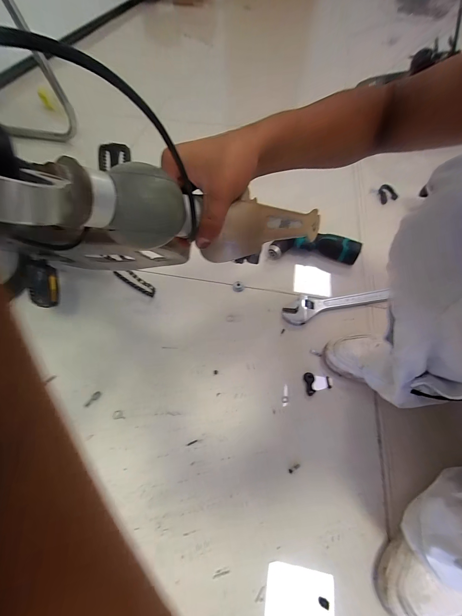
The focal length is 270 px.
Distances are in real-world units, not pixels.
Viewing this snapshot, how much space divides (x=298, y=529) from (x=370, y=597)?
0.379ft

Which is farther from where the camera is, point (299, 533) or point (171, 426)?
point (171, 426)

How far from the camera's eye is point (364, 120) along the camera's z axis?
0.324 metres

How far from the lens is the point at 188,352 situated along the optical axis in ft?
1.907

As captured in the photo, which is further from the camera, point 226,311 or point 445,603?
point 226,311

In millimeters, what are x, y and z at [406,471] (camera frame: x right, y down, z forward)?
(283, 264, 442)

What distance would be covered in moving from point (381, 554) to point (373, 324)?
40.6cm

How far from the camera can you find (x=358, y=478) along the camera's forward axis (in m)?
0.449

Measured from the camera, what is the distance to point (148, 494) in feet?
1.440

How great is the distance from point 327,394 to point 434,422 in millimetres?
171

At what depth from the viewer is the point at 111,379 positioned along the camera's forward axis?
545 millimetres

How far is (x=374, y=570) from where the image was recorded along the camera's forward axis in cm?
38.8

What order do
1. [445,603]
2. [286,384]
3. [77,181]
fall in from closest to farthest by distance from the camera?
1. [77,181]
2. [445,603]
3. [286,384]

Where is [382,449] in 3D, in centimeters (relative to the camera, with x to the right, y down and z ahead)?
(25.9, 24.2, 46.7)

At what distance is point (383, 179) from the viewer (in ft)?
2.814

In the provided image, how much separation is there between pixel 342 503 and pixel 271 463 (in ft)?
0.399

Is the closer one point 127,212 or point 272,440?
point 127,212

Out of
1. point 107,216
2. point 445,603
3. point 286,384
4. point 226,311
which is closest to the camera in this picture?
point 107,216

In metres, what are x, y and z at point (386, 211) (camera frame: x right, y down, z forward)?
(0.475, -0.296, 0.836)

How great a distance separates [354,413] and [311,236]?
33.2 cm

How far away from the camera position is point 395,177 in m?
0.856

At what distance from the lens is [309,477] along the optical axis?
0.452m

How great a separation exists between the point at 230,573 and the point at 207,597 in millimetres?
39
